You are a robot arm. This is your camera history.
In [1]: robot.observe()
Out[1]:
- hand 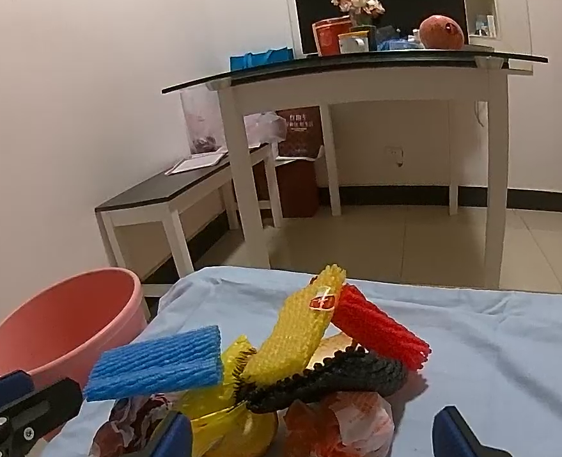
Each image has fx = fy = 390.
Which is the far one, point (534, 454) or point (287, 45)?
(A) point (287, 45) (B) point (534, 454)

(A)

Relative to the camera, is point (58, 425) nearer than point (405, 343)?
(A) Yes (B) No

(A)

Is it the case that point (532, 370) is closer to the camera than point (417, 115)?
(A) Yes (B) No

(A)

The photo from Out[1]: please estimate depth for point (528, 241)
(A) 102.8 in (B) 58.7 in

(B)

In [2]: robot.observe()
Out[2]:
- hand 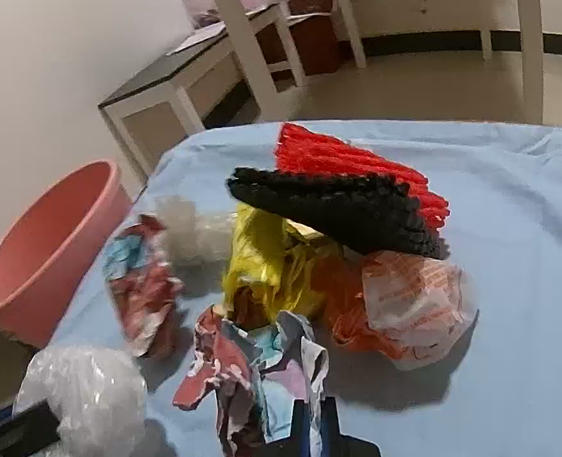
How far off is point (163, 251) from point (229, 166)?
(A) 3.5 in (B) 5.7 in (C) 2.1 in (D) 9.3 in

(B)

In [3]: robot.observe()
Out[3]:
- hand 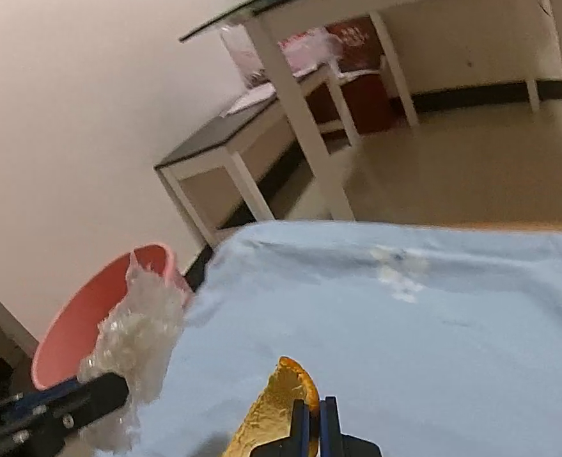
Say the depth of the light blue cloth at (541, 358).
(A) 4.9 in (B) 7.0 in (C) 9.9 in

(B)

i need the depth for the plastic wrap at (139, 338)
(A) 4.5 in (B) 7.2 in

(B)

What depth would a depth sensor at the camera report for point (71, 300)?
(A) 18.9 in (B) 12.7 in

(A)

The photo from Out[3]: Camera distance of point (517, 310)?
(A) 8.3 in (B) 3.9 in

(A)

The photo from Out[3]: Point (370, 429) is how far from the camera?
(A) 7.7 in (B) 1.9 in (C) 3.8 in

(A)

